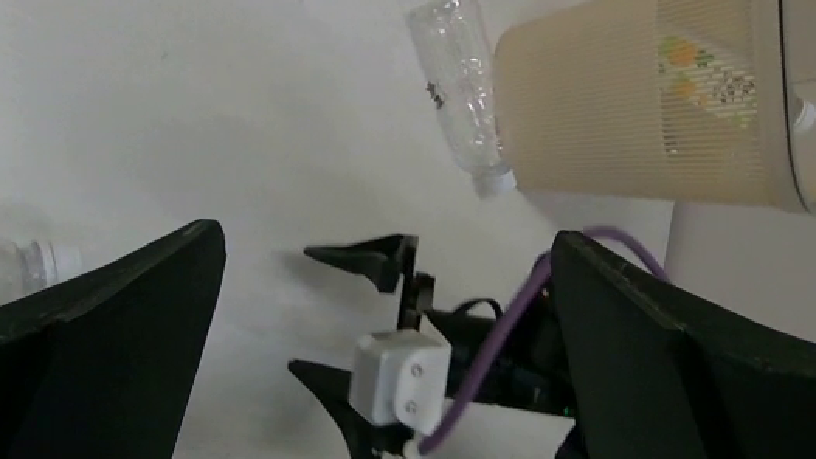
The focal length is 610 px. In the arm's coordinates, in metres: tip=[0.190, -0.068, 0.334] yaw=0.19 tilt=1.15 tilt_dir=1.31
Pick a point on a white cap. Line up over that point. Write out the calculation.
White cap: at (62, 259)
Going straight down, the gripper lands at: (47, 227)
Error right in the image ≈ 0.009 m
Error up in the image ≈ -0.021 m
Image right, in the arm's axes = (cos(yaw), sin(yaw)) = (cos(0.19), sin(0.19)) = (0.982, 0.189)
Image up, in the arm's axes = (-sin(yaw), cos(yaw)) = (-0.189, 0.982)
Move = error right × image right + error up × image up = 0.009 × (0.982, 0.189) + (-0.021) × (-0.189, 0.982) = (0.013, -0.019) m
Goal = tip + move = (0.190, -0.068) + (0.013, -0.019) = (0.203, -0.087) m
Length of the move = √(0.013² + (-0.019)²) = 0.023 m
Lined up before moving (within 0.02 m)? 0.023 ≥ 0.02, so no
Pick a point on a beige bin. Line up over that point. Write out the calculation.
Beige bin: at (705, 82)
Going straight down, the gripper lands at: (47, 227)
Error right in the image ≈ 0.422 m
Error up in the image ≈ 0.122 m
Image right, in the arm's axes = (cos(yaw), sin(yaw)) = (cos(0.19), sin(0.19)) = (0.982, 0.189)
Image up, in the arm's axes = (-sin(yaw), cos(yaw)) = (-0.189, 0.982)
Move = error right × image right + error up × image up = 0.422 × (0.982, 0.189) + 0.122 × (-0.189, 0.982) = (0.391, 0.200) m
Goal = tip + move = (0.190, -0.068) + (0.391, 0.200) = (0.581, 0.132) m
Length of the move = √(0.391² + 0.200²) = 0.439 m
Lined up before moving (within 0.02 m)? 0.439 ≥ 0.02, so no
